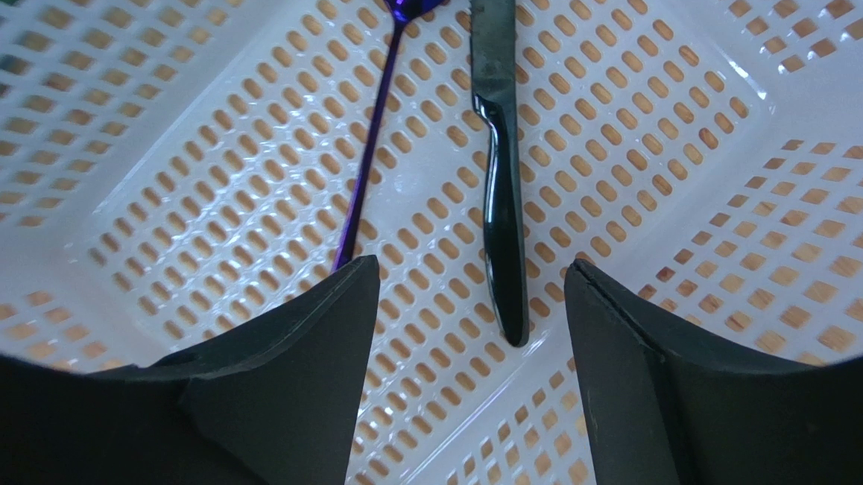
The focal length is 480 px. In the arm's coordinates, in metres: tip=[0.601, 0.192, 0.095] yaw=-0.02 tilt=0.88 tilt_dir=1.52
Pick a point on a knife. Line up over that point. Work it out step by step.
Knife: pixel (508, 243)
Where the gripper would land: (465, 253)
Offset right in the image ~ 0.018 m
Offset up in the image ~ 0.004 m
Image right, in the arm's axes = (cos(yaw), sin(yaw)) = (cos(-0.02), sin(-0.02)) = (1.000, -0.020)
Image up, in the arm's axes = (-sin(yaw), cos(yaw)) = (0.020, 1.000)
Move = offset right * image right + offset up * image up = 0.018 * (1.000, -0.020) + 0.004 * (0.020, 1.000) = (0.018, 0.004) m
New position = tip + move = (0.601, 0.192) + (0.018, 0.004) = (0.619, 0.196) m
Distance to move = sqrt(0.018**2 + 0.004**2) = 0.018 m
Lined up to begin with (within 0.02 m)? 0.018 < 0.02, so yes
